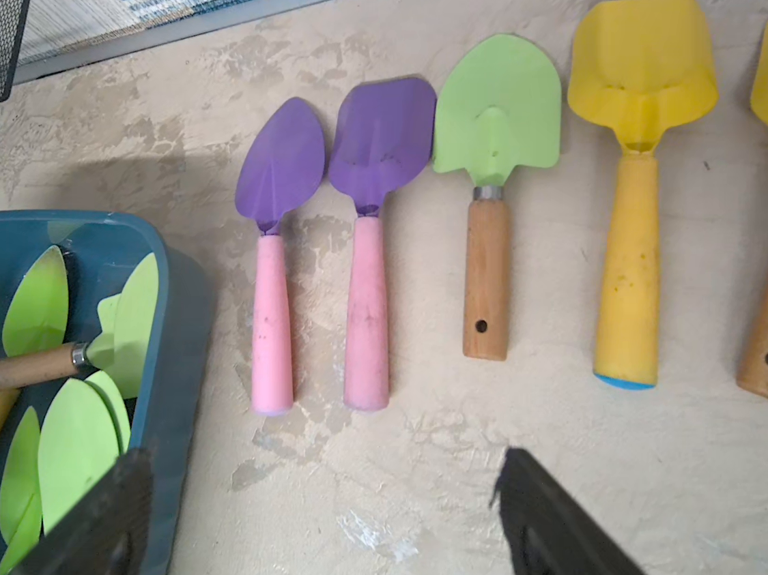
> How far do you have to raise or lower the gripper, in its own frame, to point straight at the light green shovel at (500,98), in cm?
Shift 2.6 centimeters up.
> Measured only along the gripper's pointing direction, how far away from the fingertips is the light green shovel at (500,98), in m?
0.218 meters.
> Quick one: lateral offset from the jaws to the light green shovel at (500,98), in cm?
10.2 centimeters to the right or so.
